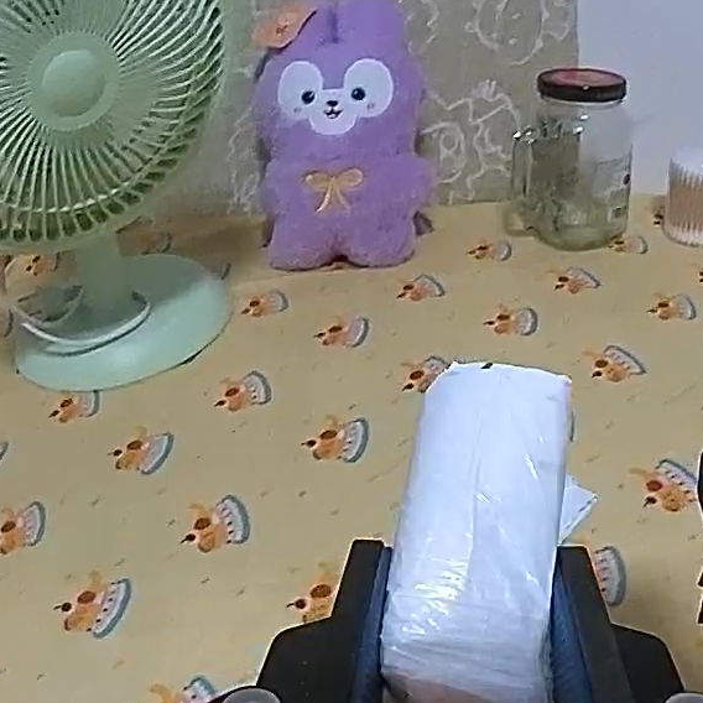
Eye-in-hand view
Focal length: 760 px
**Question:** What's the distance between the green desk fan near (51, 47) and the purple plush toy near (339, 92)?
**Answer:** 26.6 cm

**Question:** Quick one: is the purple plush toy under 30 cm wide?
**Answer:** yes

